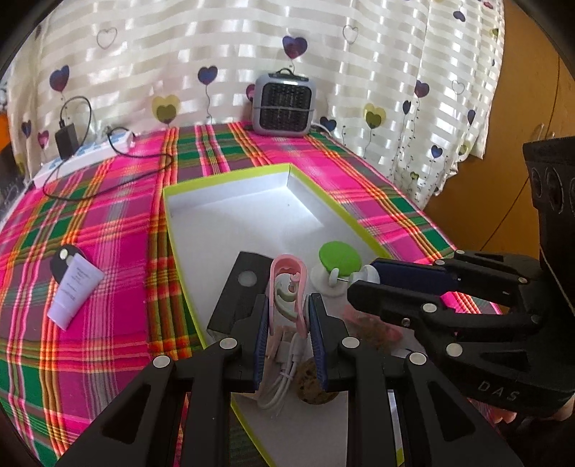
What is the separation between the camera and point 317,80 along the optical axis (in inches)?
16.60

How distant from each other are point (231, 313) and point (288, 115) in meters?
0.382

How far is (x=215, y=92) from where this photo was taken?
0.379m

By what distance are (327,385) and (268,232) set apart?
0.163 m

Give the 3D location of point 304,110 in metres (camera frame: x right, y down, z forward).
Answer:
(0.033, -0.258, 0.371)

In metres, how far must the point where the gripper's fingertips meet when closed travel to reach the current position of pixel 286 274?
0.017

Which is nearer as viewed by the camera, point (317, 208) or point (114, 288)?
point (114, 288)

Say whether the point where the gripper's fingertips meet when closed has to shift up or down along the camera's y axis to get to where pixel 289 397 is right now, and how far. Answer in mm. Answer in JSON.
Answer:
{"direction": "down", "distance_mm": 62}

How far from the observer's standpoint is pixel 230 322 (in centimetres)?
12.3

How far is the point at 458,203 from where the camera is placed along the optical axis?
72.0 centimetres

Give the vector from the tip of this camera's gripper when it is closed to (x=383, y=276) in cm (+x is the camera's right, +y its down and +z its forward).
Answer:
(6.2, -1.4, 0.0)

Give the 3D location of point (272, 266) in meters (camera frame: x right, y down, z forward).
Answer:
(-0.009, 0.013, 0.129)

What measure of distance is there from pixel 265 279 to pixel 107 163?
37.5 cm

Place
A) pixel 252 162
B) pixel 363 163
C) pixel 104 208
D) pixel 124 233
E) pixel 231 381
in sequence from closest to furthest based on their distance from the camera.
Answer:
pixel 231 381 < pixel 124 233 < pixel 104 208 < pixel 252 162 < pixel 363 163

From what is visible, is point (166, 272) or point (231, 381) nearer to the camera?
point (231, 381)

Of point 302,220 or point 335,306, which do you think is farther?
point 302,220

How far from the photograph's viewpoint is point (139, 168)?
27.4cm

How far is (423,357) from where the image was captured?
0.062 meters

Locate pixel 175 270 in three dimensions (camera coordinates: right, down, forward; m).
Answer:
(-0.094, 0.022, 0.169)

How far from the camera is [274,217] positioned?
0.229 m

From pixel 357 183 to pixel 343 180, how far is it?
2.3cm

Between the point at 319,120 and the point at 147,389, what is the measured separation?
605mm

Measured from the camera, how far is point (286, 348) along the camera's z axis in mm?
125

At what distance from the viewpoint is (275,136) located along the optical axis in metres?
0.406

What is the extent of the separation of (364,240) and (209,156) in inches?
10.61

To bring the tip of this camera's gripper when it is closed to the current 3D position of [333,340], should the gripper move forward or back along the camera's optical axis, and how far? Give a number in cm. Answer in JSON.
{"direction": "back", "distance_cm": 5.0}

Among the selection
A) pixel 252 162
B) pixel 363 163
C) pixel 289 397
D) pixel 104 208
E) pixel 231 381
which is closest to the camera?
pixel 231 381
